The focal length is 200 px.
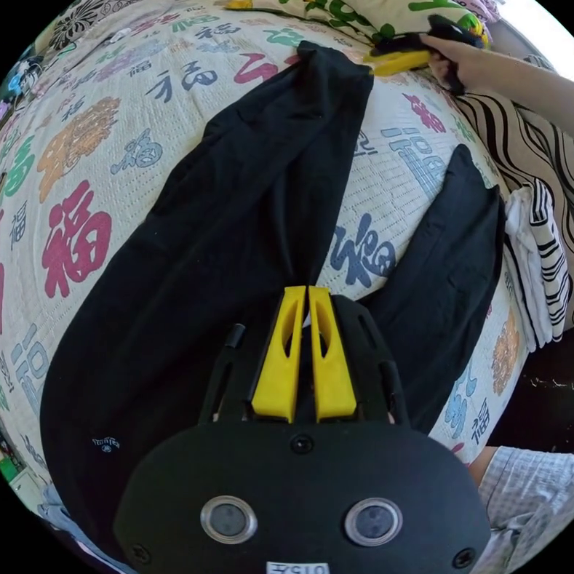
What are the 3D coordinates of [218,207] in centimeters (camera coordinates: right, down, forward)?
(-7.0, -7.9, 19.1)

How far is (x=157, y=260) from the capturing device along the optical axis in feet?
0.57

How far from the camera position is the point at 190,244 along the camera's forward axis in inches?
7.24

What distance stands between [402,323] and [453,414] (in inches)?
9.03

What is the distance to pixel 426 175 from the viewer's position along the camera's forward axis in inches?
10.66

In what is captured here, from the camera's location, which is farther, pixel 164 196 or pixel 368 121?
pixel 368 121

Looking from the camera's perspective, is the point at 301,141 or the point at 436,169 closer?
the point at 301,141

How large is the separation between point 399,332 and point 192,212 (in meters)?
0.26

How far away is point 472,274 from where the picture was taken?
252 mm

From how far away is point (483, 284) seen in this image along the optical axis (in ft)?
0.83

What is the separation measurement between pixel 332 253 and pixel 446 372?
0.794 feet

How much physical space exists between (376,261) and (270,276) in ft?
0.41

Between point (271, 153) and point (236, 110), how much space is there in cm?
9.8

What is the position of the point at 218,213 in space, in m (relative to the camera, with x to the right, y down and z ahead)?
(-0.069, -0.072, 0.190)

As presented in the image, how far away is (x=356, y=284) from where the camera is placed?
21.6 centimetres

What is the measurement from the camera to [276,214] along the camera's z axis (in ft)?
0.65

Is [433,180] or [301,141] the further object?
[433,180]

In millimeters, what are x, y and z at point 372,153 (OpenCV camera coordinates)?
(123, -200, 247)

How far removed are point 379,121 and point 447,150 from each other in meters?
0.21

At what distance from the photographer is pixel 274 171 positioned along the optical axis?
20.0cm

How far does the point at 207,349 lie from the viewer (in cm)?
18.1
